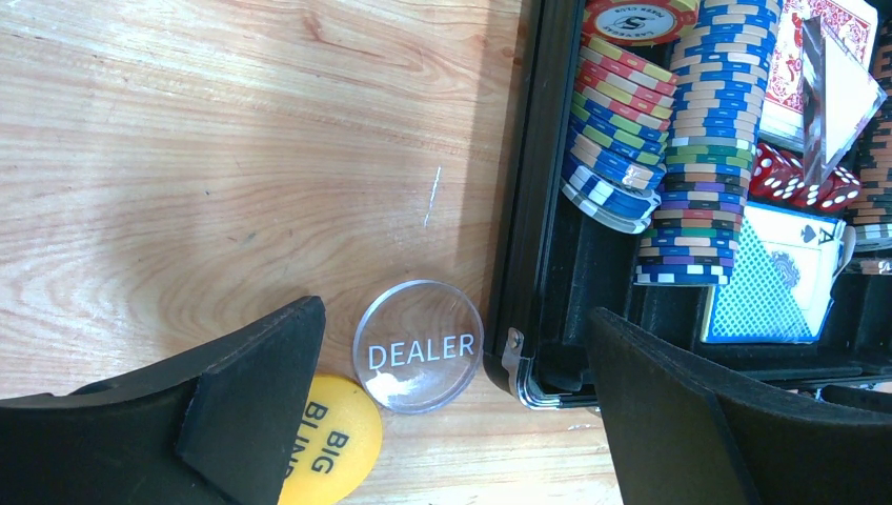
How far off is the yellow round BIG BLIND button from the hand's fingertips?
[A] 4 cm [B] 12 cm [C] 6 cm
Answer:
[C]
